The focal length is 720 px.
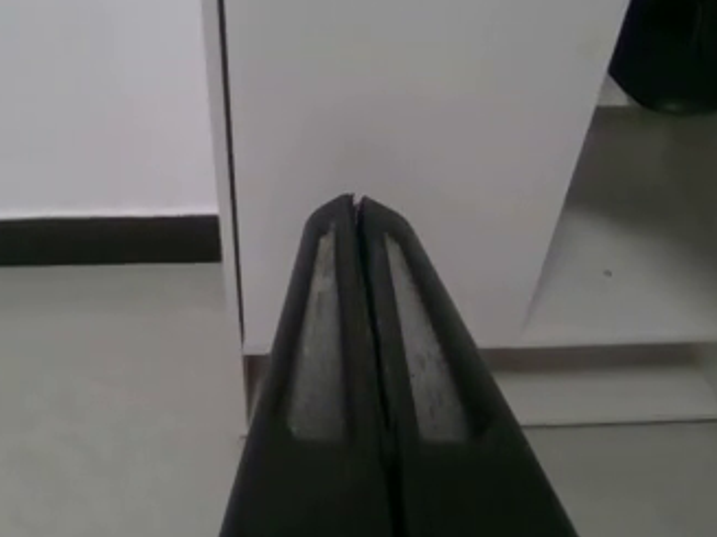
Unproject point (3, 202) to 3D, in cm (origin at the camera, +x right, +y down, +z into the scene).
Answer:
(-38.8, -7.2, 75.6)

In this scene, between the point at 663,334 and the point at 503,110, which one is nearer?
the point at 503,110

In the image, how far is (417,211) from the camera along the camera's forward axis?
1.626ft

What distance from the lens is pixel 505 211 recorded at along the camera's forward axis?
510 mm

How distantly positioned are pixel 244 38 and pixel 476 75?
0.14 m

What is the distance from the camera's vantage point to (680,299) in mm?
665

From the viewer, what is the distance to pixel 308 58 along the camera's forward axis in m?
0.40

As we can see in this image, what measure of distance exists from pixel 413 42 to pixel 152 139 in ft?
1.32

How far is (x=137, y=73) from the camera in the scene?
2.218ft

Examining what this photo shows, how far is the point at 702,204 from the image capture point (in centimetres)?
74.0

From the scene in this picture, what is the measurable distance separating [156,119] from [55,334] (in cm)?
25.2

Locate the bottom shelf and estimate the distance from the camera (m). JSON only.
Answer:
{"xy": [652, 288], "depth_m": 0.671}

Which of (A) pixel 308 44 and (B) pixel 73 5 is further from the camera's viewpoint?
(B) pixel 73 5

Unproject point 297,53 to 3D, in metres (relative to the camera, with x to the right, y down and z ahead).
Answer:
(-0.035, -0.121, 0.400)

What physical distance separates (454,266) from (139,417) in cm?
34.8

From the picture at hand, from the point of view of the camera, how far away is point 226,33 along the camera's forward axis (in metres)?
0.38

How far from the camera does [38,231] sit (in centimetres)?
77.8

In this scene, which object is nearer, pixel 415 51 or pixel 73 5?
pixel 415 51
